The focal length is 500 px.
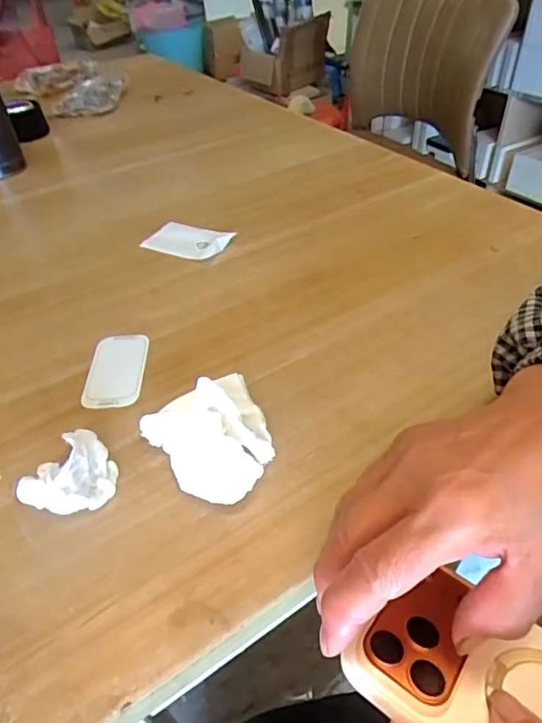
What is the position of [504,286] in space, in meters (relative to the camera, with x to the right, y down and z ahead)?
(0.206, -0.066, 0.439)

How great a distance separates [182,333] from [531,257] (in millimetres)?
334

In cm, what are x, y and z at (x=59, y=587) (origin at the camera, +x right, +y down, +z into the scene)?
(-11.2, 11.9, 26.3)

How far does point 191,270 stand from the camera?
482 mm

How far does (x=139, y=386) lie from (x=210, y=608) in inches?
6.80

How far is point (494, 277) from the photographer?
0.450 metres

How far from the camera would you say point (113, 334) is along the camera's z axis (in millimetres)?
414

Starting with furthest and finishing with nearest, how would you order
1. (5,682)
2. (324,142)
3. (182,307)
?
1. (324,142)
2. (182,307)
3. (5,682)

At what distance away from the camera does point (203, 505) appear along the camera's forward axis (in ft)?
0.957

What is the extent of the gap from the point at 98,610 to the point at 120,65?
1.179 m

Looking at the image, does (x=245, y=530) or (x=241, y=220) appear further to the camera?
(x=241, y=220)

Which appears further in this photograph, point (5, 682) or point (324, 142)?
point (324, 142)

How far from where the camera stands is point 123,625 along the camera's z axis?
248 mm

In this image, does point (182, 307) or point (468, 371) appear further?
point (182, 307)

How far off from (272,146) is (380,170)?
0.166 m

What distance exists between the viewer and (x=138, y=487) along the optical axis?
304mm

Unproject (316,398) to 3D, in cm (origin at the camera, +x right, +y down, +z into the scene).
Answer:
(3.2, 2.6, 35.2)

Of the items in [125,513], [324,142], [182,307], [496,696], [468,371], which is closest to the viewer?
[496,696]

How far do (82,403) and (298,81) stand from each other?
6.821 feet

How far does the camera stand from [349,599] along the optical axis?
186mm

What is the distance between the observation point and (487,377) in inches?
13.91

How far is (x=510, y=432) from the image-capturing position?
7.99 inches

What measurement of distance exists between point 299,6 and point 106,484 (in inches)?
101.36
